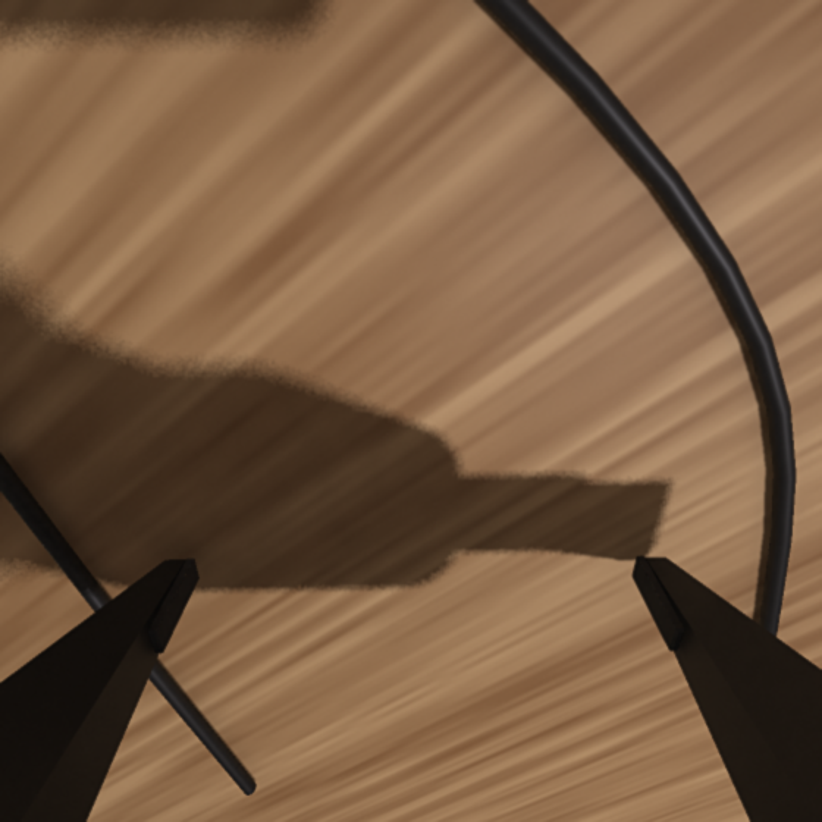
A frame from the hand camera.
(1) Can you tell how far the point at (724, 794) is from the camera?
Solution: 0.155m.
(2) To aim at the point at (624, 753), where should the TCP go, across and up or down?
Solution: 0.057m right, 0.072m down.
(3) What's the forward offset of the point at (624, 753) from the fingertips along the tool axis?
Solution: 0.005m.
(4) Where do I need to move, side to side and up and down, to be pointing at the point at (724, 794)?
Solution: 0.090m right, 0.093m down.
